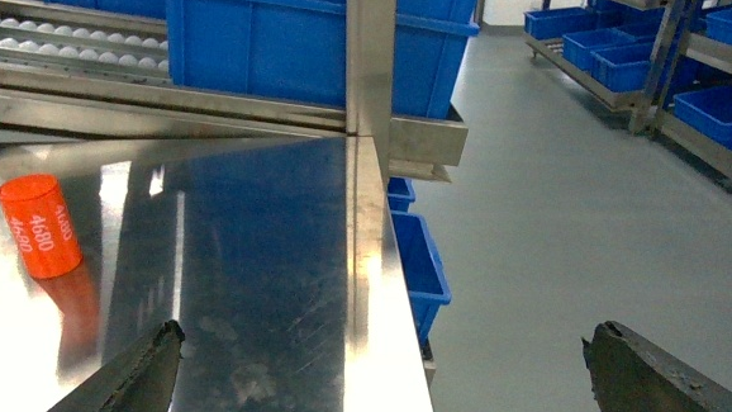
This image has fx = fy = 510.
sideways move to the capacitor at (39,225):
left by 26.7 cm
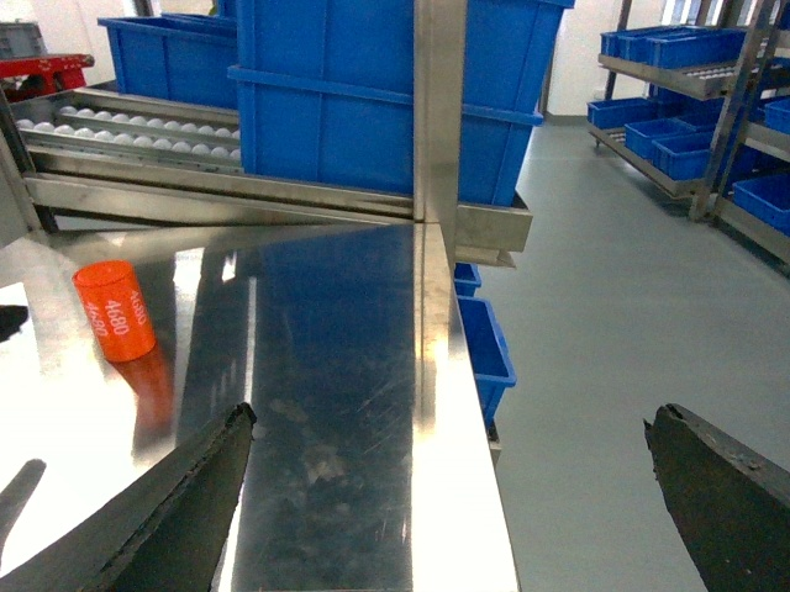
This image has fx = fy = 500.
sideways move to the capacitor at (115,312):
left by 26.8 cm
